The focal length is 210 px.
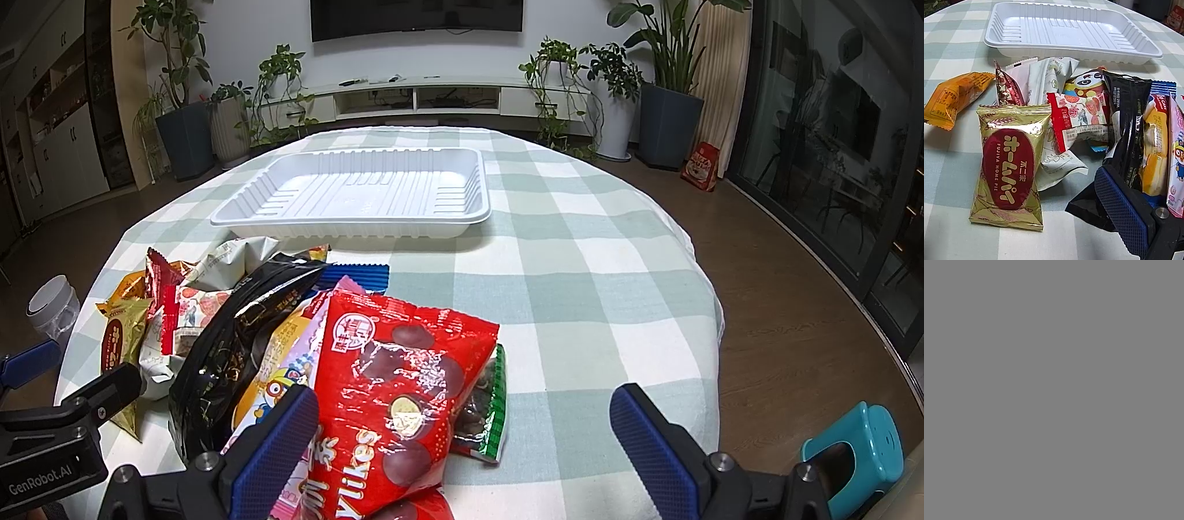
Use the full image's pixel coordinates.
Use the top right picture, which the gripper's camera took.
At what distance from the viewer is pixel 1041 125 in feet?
0.458

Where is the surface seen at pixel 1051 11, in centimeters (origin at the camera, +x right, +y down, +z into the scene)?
(0.5, -24.0, 39.0)

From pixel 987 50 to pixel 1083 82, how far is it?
16.7 cm

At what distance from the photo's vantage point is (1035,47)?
9.87 inches

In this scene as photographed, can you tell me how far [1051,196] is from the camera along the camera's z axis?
0.163 metres

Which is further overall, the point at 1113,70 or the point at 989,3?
the point at 989,3

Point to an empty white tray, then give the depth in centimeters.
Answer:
(1072, 33), 36.2 centimeters

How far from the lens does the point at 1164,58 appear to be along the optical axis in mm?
349

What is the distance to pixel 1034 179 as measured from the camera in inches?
5.88

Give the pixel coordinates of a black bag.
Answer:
(1131, 126)

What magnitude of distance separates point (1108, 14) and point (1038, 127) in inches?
15.36

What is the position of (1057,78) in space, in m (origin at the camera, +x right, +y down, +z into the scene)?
(0.004, -0.048, 0.196)

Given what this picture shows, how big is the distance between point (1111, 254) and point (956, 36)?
1.244 ft

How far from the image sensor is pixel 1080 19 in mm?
409

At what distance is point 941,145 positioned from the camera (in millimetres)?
177

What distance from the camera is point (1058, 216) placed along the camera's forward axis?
153mm

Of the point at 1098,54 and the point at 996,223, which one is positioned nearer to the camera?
the point at 996,223

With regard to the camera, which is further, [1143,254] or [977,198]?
[977,198]

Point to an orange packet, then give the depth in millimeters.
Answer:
[954, 98], 175 millimeters

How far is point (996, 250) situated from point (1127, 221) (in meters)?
0.095
